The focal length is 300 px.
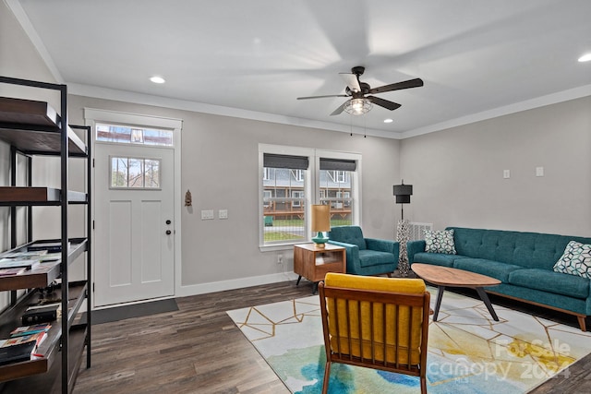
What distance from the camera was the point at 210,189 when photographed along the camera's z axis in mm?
4301

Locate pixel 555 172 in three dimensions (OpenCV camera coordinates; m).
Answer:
(3.46, -0.33, 3.96)

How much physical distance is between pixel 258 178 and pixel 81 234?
238cm

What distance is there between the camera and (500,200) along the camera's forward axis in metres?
4.55

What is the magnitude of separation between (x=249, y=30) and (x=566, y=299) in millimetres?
4101

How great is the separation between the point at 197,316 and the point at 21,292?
1.63 m

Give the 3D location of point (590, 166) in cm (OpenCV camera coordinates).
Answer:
(363, -37, 365)

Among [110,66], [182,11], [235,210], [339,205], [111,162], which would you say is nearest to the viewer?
[182,11]

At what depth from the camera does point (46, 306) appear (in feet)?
6.26

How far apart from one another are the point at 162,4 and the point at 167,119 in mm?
2077

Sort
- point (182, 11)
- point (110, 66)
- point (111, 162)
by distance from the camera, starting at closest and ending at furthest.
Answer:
1. point (182, 11)
2. point (110, 66)
3. point (111, 162)

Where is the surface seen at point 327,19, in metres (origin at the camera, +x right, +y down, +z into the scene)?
(0.25, -1.39, 2.33)

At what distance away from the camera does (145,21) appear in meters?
2.34

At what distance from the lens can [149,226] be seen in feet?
12.9

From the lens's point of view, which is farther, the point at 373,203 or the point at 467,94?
the point at 373,203

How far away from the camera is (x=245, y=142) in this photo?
4.57 meters

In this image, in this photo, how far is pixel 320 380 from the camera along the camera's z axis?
213 cm

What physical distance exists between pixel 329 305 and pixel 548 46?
122 inches

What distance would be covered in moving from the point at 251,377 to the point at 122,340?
144cm

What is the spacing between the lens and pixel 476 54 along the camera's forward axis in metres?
2.90

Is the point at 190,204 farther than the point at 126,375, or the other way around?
the point at 190,204

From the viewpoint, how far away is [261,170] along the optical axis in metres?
4.69

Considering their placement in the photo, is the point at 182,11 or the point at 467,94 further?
the point at 467,94
